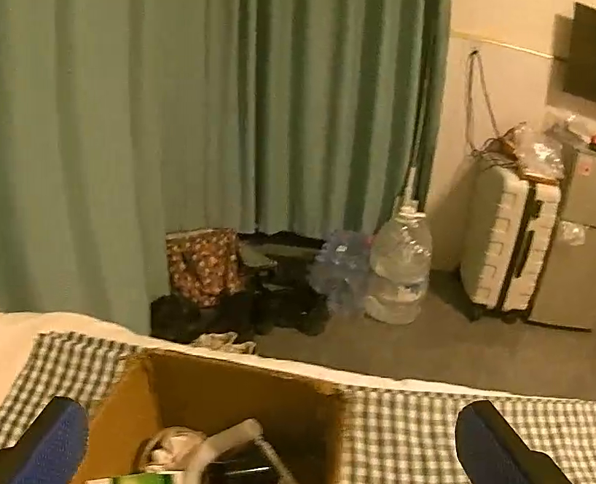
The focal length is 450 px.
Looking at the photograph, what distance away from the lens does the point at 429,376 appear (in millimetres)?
1485

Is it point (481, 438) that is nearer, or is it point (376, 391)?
point (481, 438)

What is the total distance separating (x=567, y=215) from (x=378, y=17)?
1.141 meters

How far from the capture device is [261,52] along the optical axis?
1915mm

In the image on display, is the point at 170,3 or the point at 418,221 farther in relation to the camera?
the point at 418,221

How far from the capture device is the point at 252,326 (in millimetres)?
1585

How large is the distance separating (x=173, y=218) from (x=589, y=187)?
1.638 meters

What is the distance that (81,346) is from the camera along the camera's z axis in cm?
60.4

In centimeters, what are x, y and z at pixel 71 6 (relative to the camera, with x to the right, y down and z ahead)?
(-46.5, -51.1, 76.7)

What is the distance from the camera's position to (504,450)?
3.31 inches

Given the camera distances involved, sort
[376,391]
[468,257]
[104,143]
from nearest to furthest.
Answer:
[376,391]
[104,143]
[468,257]

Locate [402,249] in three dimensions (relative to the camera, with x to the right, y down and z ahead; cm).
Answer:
(38.3, 2.4, 161.5)

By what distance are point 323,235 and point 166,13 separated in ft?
4.455

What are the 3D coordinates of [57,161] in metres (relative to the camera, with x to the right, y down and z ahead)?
(-0.512, -0.182, 0.858)

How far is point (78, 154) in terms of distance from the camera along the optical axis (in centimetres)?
91.1

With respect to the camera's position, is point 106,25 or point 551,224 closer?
point 106,25

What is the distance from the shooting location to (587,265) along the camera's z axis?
5.220 feet

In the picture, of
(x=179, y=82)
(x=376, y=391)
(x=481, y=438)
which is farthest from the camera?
(x=179, y=82)

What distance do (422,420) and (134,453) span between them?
0.368 metres

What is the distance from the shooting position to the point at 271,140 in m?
2.077

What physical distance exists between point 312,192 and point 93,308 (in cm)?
132.7

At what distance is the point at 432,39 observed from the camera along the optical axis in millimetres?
1768

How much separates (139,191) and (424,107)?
51.28 inches
